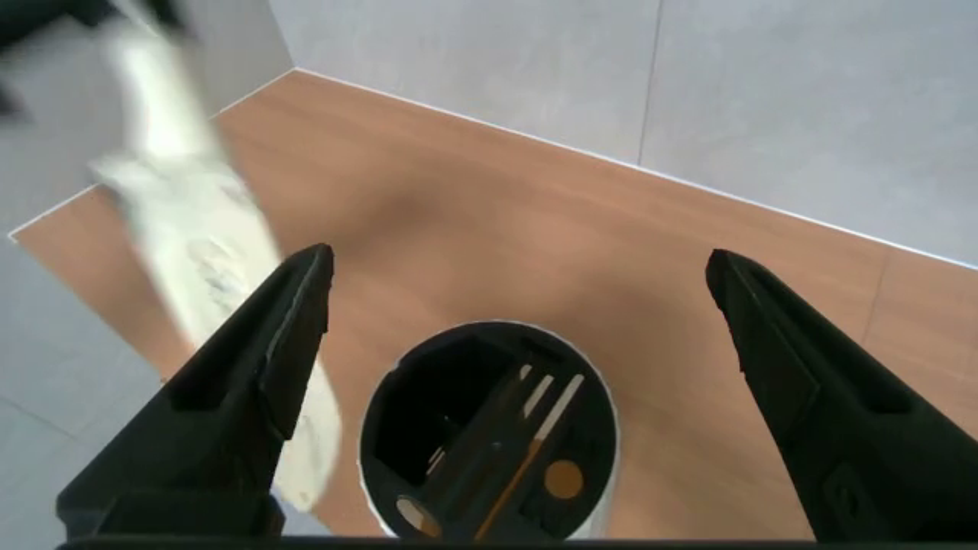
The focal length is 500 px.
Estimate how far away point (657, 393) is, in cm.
49.2
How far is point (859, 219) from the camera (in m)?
0.59
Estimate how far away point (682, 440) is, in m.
0.46
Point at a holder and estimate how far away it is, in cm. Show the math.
Location: (489, 443)
Endpoints: (364, 432), (616, 432)
Size in pixels = 616 - 364 = 252 px
True size: about 13.9 cm
Distance = focal length * true size / size in pixels = 500 * 13.9 / 252 = 27.6 cm
